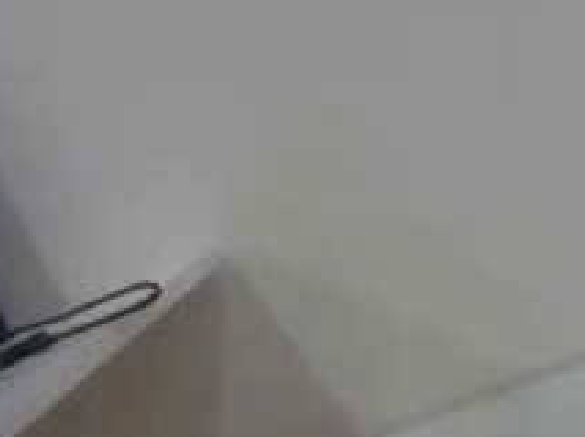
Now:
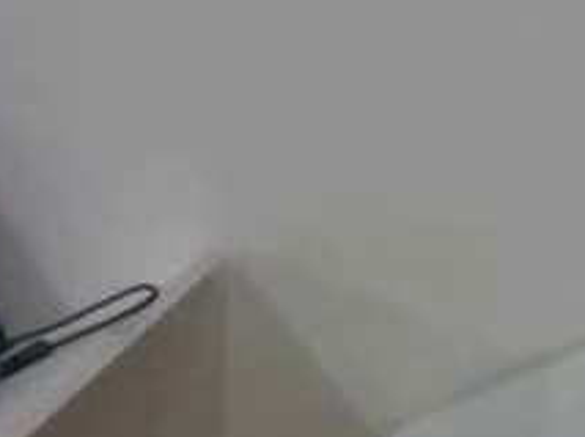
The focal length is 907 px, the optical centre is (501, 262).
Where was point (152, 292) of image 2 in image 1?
[154, 290]
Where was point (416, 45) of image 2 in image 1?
[426, 61]
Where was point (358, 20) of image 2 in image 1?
[371, 33]
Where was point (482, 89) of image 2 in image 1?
[488, 107]
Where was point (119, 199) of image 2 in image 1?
[125, 196]
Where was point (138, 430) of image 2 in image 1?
[131, 424]
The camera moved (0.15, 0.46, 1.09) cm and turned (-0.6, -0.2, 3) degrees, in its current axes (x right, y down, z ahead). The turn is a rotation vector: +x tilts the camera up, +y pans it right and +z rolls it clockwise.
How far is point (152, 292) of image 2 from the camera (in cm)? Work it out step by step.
Same point in image 1: (154, 290)
Lens distortion: small
With the camera's turn undone = (154, 290) rotated by (0.6, 0.2, -3) degrees = (159, 298)
Parallax in x = 159 − 152 = 7 px, too small to triangulate
Depth ≈ 61.5 cm
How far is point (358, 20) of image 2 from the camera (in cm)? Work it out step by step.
Same point in image 1: (371, 33)
Lens distortion: small
With the camera's turn undone = (371, 33) rotated by (0.6, 0.2, -3) degrees = (362, 30)
Parallax in y = 30 − 20 = 10 px
Pixels from centre = 30 − 262 = -232 px
Depth = (focal length × move down − pixels from centre × move ahead) / parallax = (907 × 0.46 − (-232) × 1.09) / 10 = (417.22 − (-252.88)) / 10 = 670.1 / 10 = 67.0 cm
